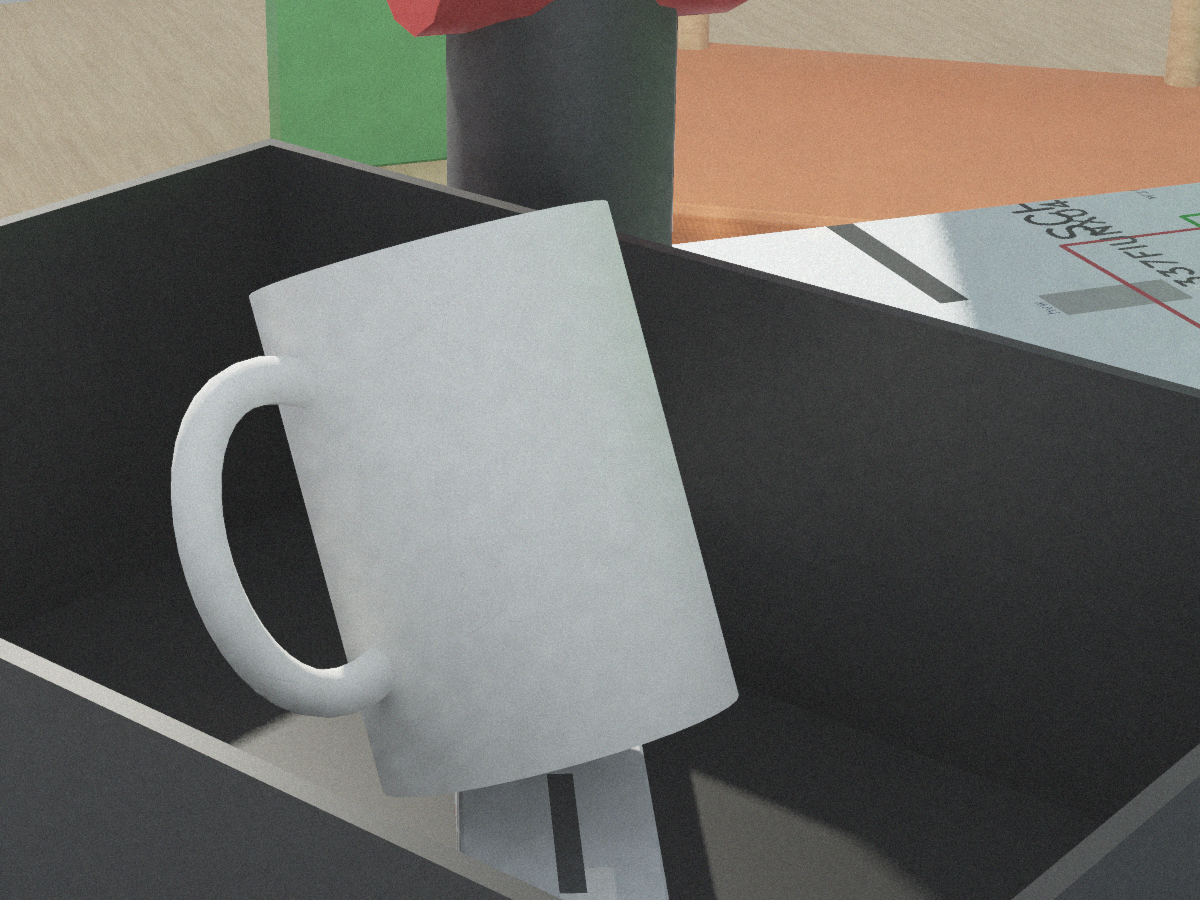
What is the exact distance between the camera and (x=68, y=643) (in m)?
0.720

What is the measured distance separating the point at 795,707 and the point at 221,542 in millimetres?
224

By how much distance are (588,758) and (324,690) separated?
0.181 feet

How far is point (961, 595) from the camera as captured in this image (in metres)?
0.647

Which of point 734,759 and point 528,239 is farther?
point 734,759

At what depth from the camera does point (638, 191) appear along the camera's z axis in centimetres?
77.7

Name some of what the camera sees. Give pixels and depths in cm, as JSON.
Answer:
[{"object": "mug", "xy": [470, 505], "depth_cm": 52.1}]

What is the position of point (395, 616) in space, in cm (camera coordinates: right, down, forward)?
(-4.2, 3.4, 53.0)

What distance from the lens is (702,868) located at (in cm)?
61.9

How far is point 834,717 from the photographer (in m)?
0.686

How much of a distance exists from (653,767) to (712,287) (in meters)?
0.124

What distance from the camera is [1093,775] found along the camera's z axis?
63.8 centimetres

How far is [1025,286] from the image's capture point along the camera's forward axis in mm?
1013

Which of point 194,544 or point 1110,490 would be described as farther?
point 1110,490

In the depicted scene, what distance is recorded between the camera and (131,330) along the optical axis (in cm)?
73.3

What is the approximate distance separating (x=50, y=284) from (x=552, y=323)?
22.7 centimetres

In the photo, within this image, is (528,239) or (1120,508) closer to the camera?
(528,239)

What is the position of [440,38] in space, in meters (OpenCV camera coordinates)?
(-0.199, -0.514, 3.242)
